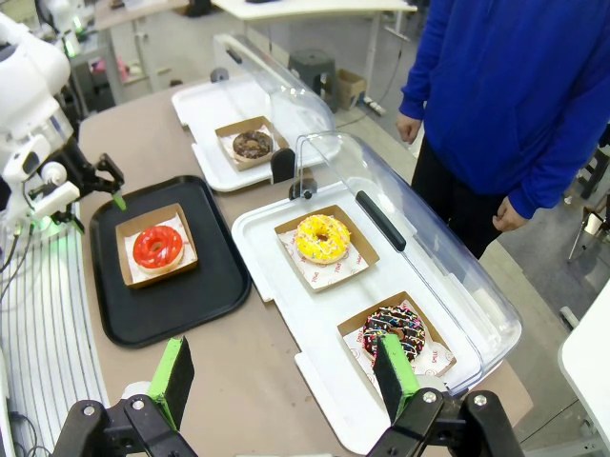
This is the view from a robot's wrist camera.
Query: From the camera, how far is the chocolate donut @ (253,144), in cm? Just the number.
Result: 74.6
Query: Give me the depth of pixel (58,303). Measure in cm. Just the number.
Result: 62.5
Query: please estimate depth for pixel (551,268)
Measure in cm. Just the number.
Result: 149.2
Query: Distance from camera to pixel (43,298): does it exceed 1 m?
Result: no
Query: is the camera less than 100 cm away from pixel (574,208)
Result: no
